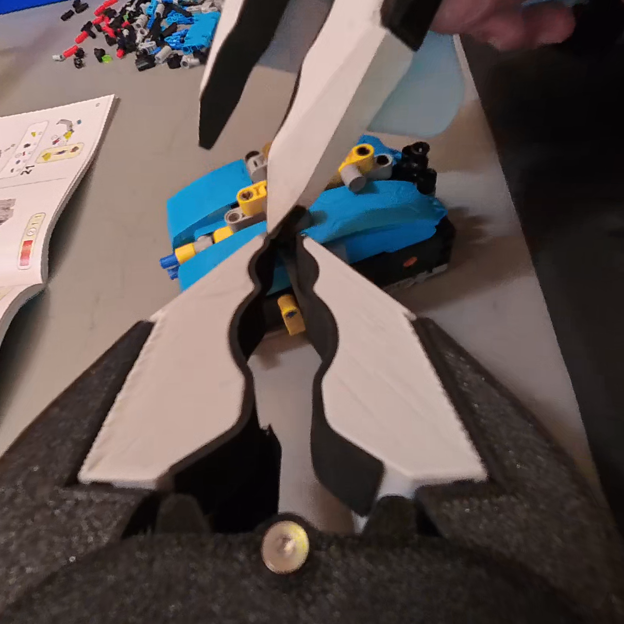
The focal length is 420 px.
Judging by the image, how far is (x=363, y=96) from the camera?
0.10 metres

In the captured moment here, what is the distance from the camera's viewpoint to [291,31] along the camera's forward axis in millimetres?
154

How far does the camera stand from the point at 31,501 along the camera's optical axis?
0.06 m

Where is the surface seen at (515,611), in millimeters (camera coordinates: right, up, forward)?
(22, -33, 51)

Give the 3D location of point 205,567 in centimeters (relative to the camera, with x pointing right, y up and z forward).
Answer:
(-1.3, -3.0, 5.2)

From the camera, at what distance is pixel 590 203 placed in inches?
7.31

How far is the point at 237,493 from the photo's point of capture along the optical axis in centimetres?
16.5

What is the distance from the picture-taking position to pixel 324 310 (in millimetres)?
101

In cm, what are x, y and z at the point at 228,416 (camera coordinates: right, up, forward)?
(-1.5, -1.8, 7.3)

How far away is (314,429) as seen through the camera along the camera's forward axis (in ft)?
0.26

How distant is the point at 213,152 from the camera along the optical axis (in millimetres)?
270

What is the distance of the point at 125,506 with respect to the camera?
6.0 centimetres
